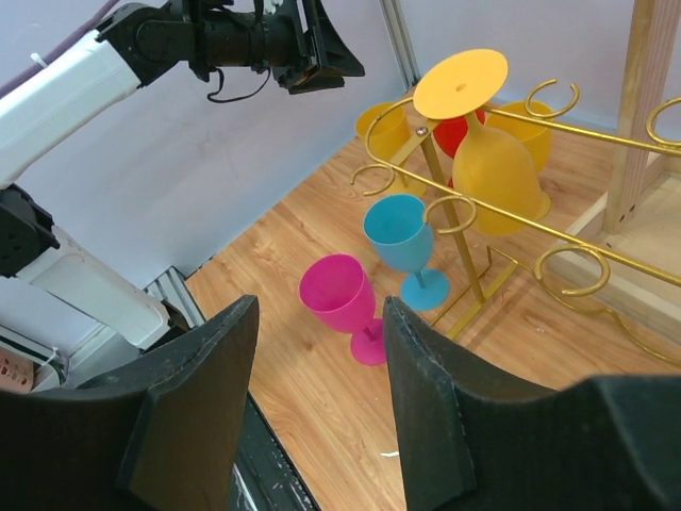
To line up with the blue goblet seen at [405, 256], the gripper must shift right.
